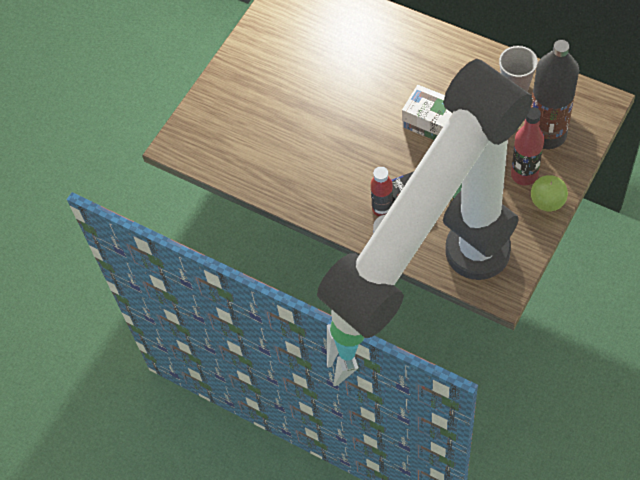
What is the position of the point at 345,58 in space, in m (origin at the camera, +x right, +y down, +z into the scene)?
(0.060, -0.426, 2.872)

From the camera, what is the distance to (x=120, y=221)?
253.9cm

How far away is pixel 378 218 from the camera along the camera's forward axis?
263.3 cm

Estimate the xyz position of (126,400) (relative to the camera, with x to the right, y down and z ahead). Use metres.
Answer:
(-0.527, 0.437, 3.333)

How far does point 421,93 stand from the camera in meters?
2.725

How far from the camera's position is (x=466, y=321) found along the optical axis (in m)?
3.378

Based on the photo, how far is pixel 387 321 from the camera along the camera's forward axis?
7.133ft

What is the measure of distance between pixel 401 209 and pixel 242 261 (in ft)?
4.797

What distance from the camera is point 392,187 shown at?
2589mm

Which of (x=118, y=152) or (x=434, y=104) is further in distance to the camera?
(x=118, y=152)

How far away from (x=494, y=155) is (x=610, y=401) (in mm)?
1277

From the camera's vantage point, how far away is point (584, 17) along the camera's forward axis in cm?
290.4

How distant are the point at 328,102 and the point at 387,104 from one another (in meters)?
0.136

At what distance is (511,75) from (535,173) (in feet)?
0.747

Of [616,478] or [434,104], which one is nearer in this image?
[434,104]

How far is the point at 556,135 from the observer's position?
2666 mm

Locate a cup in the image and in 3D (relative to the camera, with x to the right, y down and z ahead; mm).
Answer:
[518,65], at (449, -395, 2769)

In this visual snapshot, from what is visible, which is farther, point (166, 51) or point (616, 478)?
point (166, 51)
